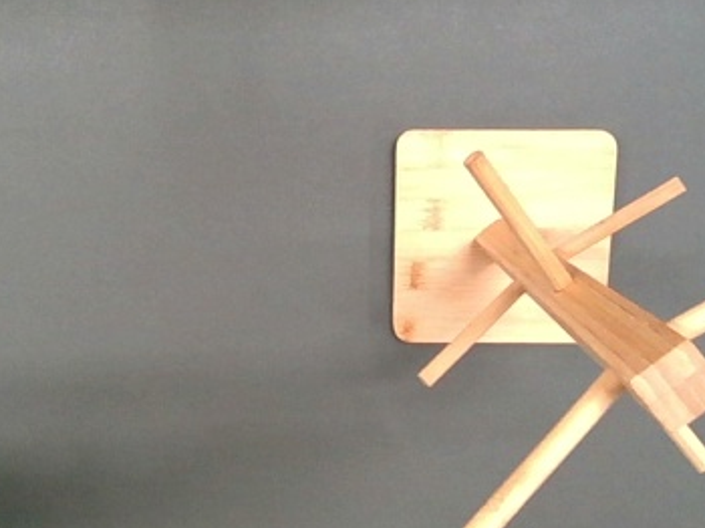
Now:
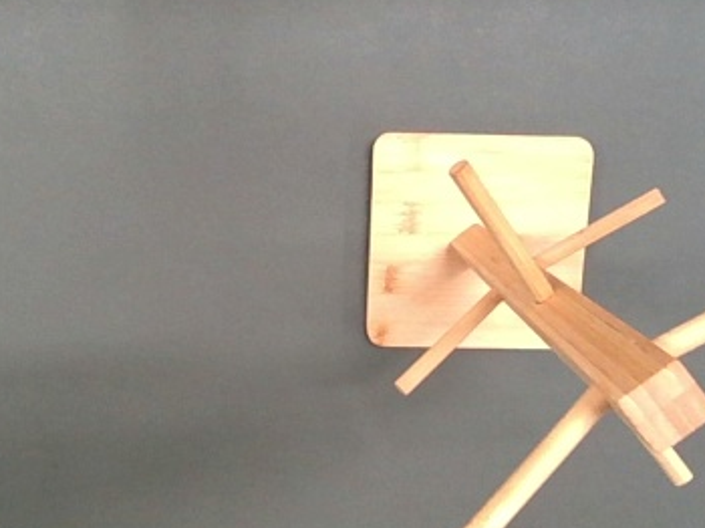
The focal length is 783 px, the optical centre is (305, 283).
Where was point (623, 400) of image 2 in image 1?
[635, 380]
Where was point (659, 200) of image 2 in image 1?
[680, 188]
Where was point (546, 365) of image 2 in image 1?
[573, 359]
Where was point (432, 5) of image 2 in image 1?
[452, 3]
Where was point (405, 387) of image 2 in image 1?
[428, 379]
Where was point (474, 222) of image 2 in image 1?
[496, 216]
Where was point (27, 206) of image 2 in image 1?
[60, 209]
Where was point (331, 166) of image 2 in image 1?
[355, 164]
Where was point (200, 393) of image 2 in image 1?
[230, 390]
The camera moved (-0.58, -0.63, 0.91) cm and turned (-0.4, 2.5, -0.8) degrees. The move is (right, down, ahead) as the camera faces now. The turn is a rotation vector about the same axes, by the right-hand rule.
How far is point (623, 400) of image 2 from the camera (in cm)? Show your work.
Match in image 1: (635, 380)
Lens distortion: small
With the camera's turn undone = (635, 380) rotated by (0.4, -2.5, 0.8) degrees = (594, 377)
Shift in x = 594 − 623 = -29 px
Pixels from centre = 594 − 305 = 289 px
Depth = (focal length × move right − pixels from centre × move ahead) ÷ shift = (783 × (-0.58) − 289 × 0.91) ÷ (-29) = (-454.14 − 262.99) ÷ (-29) = -717.13 ÷ (-29) = 24.7 cm
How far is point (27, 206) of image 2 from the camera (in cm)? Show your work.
Match in image 1: (60, 209)
Lens distortion: small
With the camera's turn undone = (60, 209) rotated by (0.4, -2.5, 0.8) degrees = (23, 199)
Shift in y = 199 − 206 = -7 px, too small to triangulate
Depth by eye ≈ 58.7 cm
